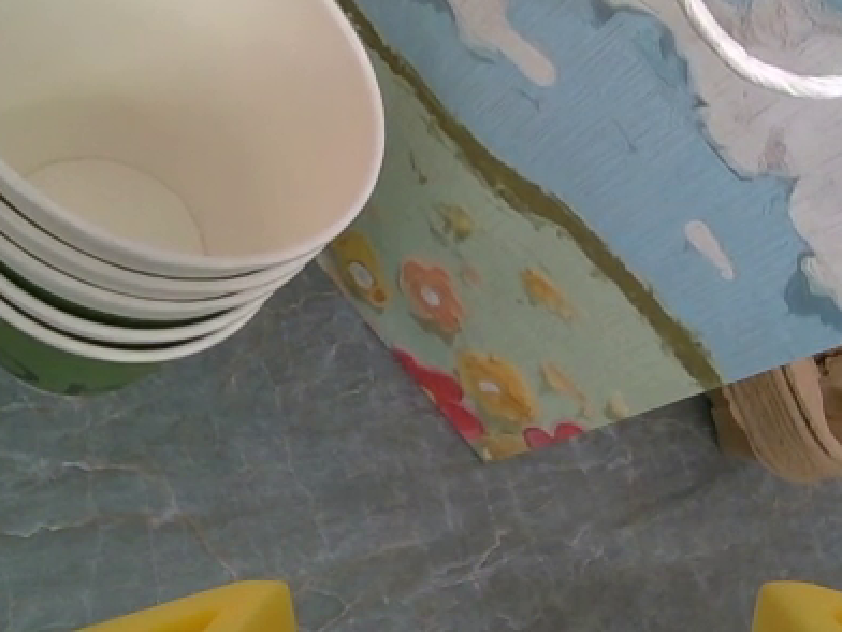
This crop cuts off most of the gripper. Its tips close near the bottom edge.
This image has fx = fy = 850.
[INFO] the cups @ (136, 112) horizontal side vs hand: left
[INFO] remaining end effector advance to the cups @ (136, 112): 17 centimeters
